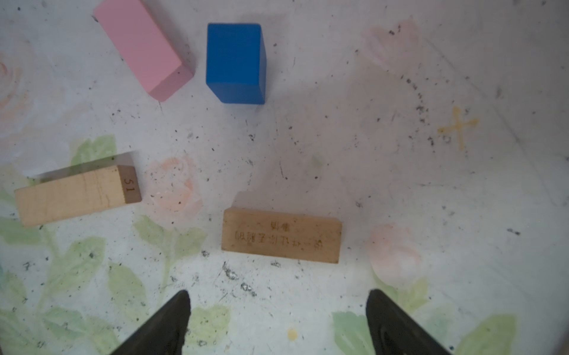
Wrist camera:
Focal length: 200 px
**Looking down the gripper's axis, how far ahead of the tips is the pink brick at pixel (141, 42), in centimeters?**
8.9 centimeters

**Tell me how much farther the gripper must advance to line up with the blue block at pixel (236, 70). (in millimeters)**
61 millimeters

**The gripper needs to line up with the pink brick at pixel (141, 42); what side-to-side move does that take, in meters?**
Left by 0.084 meters

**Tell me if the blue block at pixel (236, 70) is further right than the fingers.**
No

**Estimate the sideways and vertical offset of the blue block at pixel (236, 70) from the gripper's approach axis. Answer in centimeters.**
Left by 2.2 centimeters and up by 9.2 centimeters

